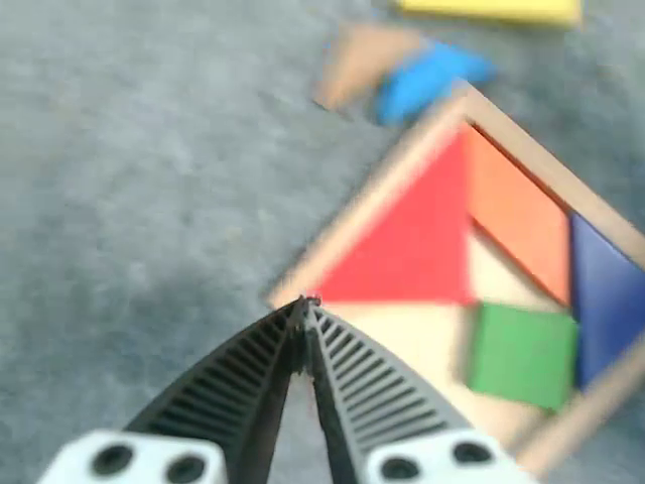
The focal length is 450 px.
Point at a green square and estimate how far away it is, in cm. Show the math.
Pixel: (522, 362)
Endpoints: (518, 400), (530, 312)
Size in pixels = √((530 − 518)² + (400 − 312)²) = 89 px
True size ≈ 3.5 cm
Depth = focal length × true size ÷ size in pixels = 450 × 3.5 ÷ 89 = 17.7 cm
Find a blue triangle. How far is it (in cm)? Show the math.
Pixel: (424, 80)
Endpoints: (418, 56), (438, 98)
Size in pixels = √((438 − 418)² + (98 − 56)²) = 47 px
True size ≈ 1.9 cm
Depth = focal length × true size ÷ size in pixels = 450 × 1.9 ÷ 47 = 18.2 cm
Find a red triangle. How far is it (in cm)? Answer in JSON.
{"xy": [410, 257], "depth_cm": 18.7}
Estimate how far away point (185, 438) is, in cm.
8.1
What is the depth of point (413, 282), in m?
0.187
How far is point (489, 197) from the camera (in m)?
0.182
